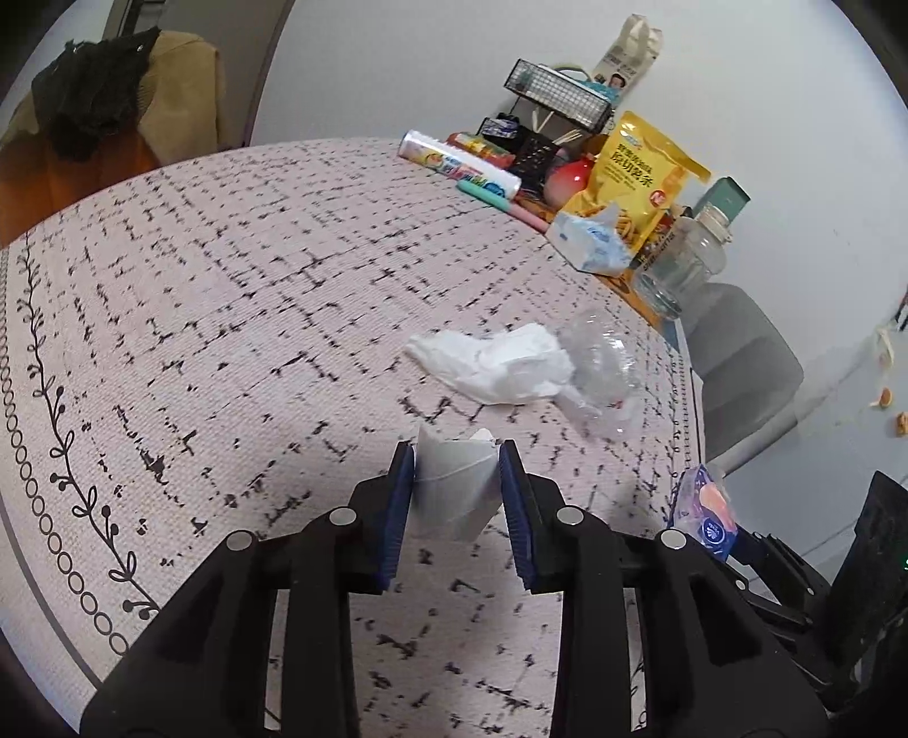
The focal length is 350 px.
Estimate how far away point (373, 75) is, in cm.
90.8
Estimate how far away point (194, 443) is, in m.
0.130
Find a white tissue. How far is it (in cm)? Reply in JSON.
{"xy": [512, 367], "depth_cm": 18.4}
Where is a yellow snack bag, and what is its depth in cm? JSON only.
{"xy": [641, 170], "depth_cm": 53.1}
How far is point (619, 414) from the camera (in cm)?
21.4
